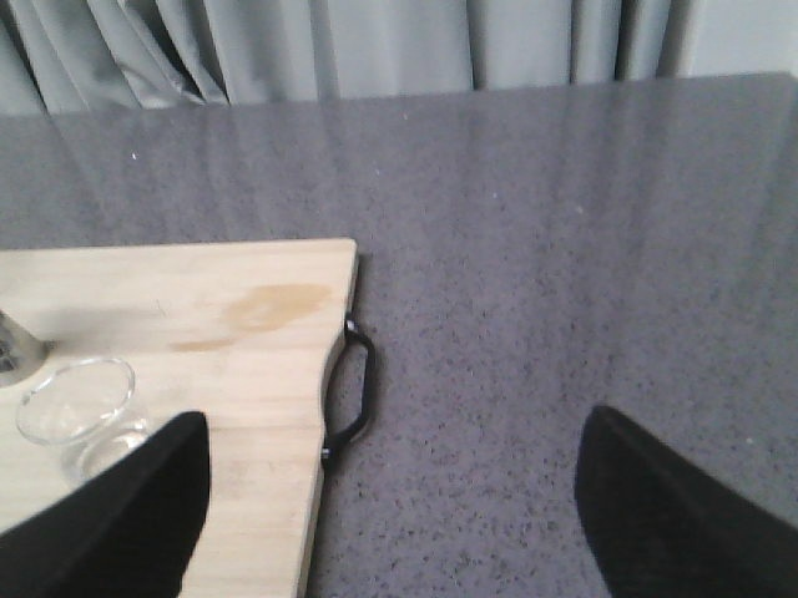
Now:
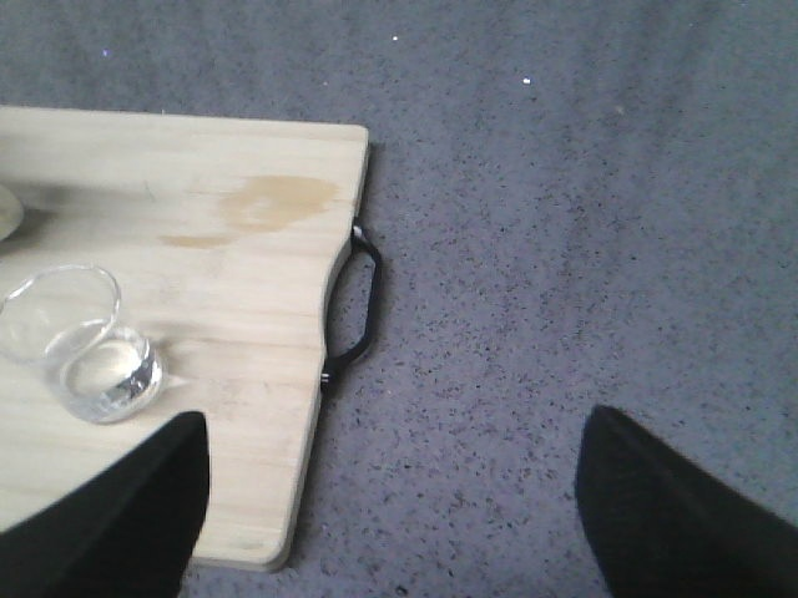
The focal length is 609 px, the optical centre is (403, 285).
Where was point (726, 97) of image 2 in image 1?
[672, 192]
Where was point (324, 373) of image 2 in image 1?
[325, 449]
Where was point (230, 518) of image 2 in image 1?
[237, 588]
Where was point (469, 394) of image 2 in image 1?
[465, 459]
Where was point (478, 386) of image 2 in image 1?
[473, 452]
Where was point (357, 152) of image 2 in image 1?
[346, 259]
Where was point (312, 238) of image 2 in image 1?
[309, 333]
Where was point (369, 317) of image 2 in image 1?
[365, 396]
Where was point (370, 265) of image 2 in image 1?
[364, 354]
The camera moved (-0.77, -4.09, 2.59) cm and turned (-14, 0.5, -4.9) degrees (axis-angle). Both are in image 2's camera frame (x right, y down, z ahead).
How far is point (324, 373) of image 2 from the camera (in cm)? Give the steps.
Same point in image 1: (325, 449)
Lens distortion: small
Corrected for the turn = (325, 449) rotated by (14, -0.5, 4.9) degrees = (315, 289)
Shift in y = 289 − 373 = -84 px
Pixels from centre = 289 − 285 = 4 px
Depth = (focal length × move down − pixels from centre × move ahead) / shift = (609 × (-4.09) − 4 × 2.59) / (-84) = (-2490.81 − 10.36) / (-84) = -2501.17 / (-84) = 29.8 cm
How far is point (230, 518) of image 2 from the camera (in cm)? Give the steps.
Same point in image 1: (237, 588)
Lens distortion: small
Corrected for the turn = (237, 588) rotated by (14, -0.5, 4.9) degrees = (228, 406)
Shift in y = 406 − 518 = -112 px
Pixels from centre = 406 − 285 = 121 px
Depth = (focal length × move down − pixels from centre × move ahead) / shift = (609 × (-4.09) − 121 × 2.59) / (-112) = (-2490.81 − 313.39) / (-112) = -2804.2 / (-112) = 25.0 cm
